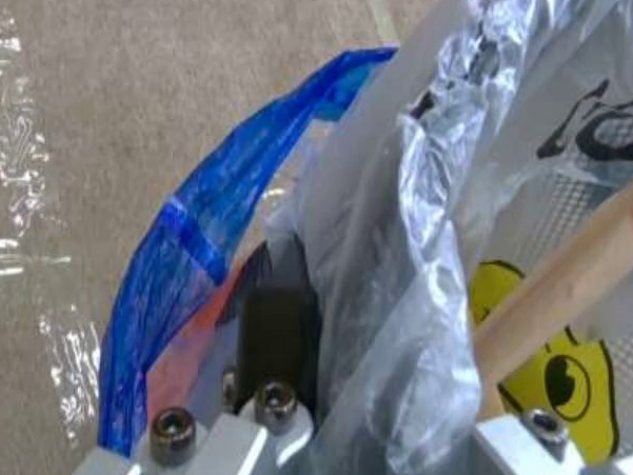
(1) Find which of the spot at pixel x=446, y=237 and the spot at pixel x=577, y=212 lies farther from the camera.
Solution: spot at pixel x=577, y=212
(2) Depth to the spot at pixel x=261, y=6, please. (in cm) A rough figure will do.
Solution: 64
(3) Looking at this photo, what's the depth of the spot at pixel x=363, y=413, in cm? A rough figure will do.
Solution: 11
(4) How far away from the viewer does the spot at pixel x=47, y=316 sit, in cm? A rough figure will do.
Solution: 39
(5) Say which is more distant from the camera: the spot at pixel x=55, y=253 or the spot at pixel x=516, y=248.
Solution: spot at pixel x=55, y=253
